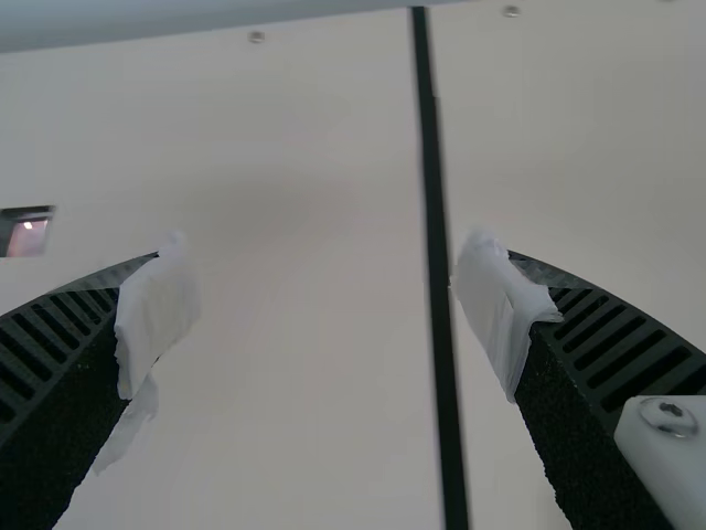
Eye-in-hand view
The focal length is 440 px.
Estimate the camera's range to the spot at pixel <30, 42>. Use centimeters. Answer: 51.2 centimeters.
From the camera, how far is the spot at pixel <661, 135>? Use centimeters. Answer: Maybe 35.6 centimeters.
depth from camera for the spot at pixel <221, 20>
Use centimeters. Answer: It's 49.1 centimeters away.
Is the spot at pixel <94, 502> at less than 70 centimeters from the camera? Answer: Yep.
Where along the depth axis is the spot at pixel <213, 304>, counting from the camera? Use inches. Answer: I'd say 14.1 inches.
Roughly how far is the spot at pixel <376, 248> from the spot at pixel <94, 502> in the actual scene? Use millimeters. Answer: Just about 289 millimeters.
